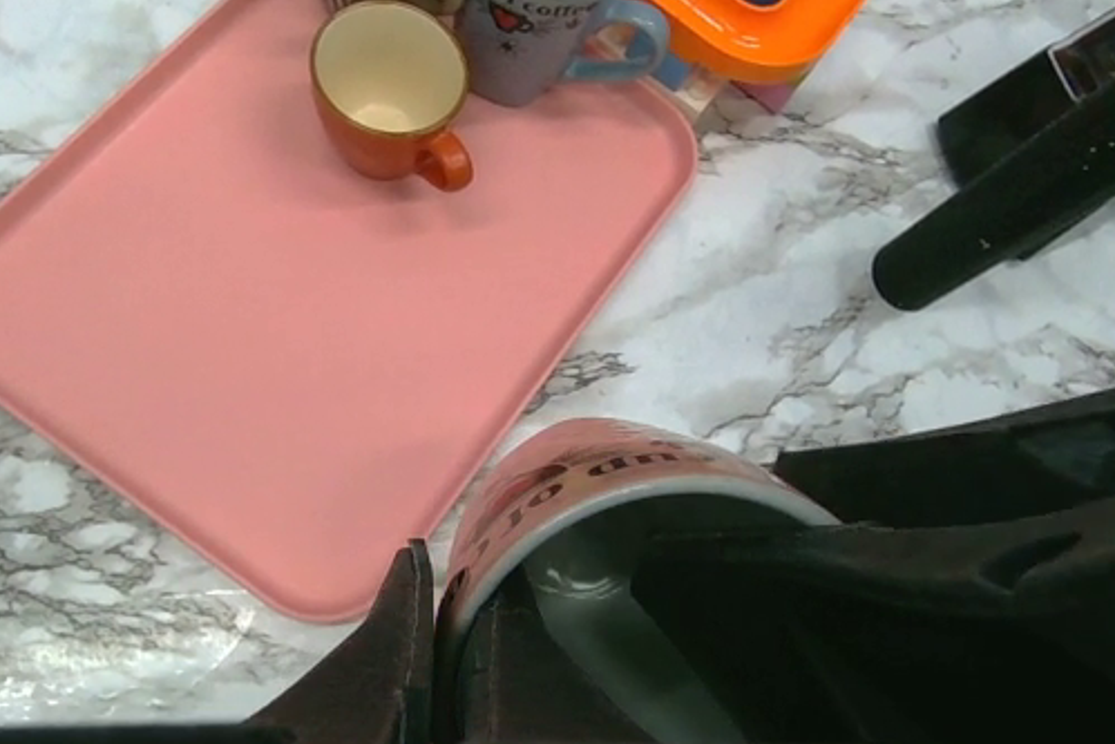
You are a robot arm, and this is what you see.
**What's the small orange cup's width, in cm? Number only.**
6.1

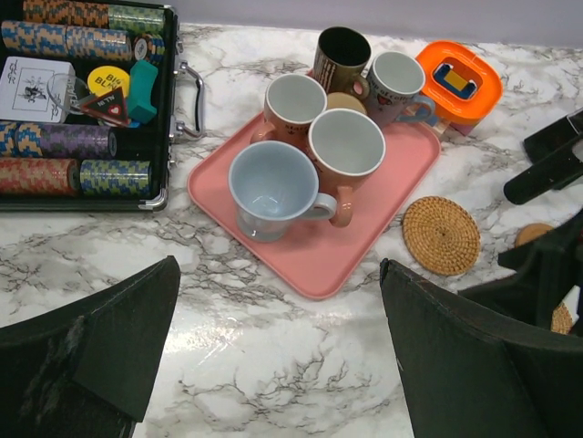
**What's the pale blue mug located at x=395, y=77's width, in cm? Number only.**
7.4

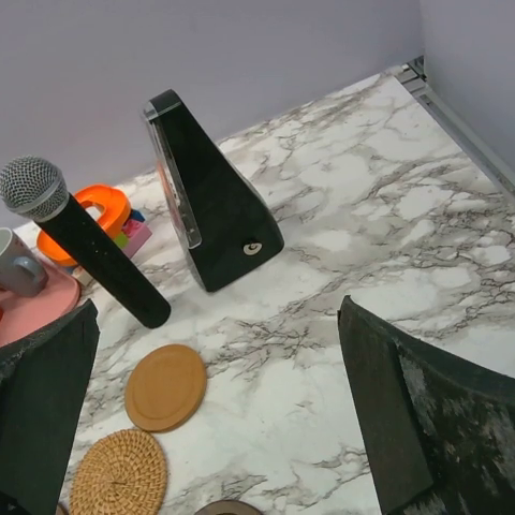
**What's the tan wooden coaster located at x=165, y=385's width, in cm? Number only.**
8.9

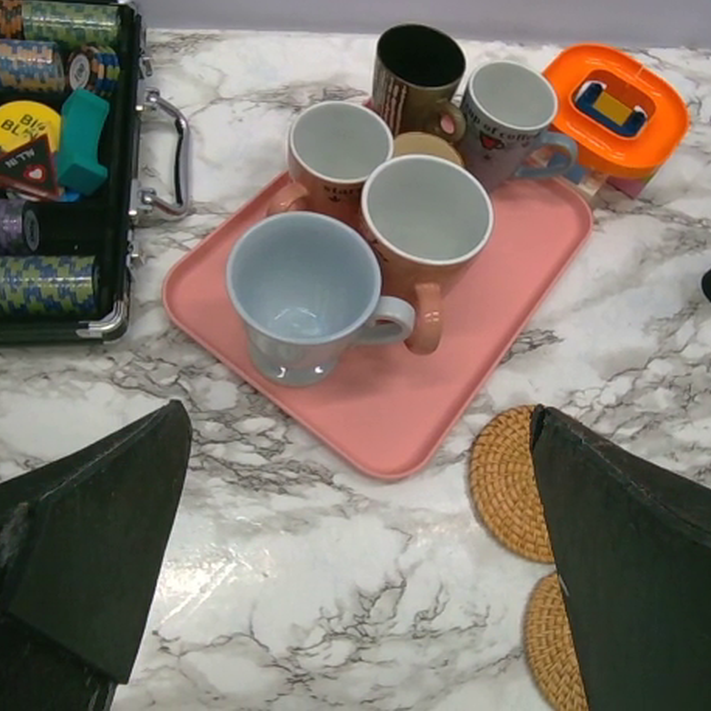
**What's the pale blue cup located at x=509, y=104's width, in cm? Number only.**
7.8

